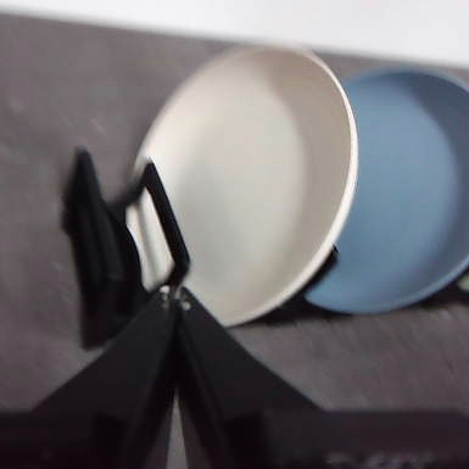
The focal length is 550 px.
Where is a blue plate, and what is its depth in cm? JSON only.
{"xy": [431, 162], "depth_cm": 42.5}
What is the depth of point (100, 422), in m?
0.061
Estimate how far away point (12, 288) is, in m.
0.404
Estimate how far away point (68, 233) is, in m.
0.454
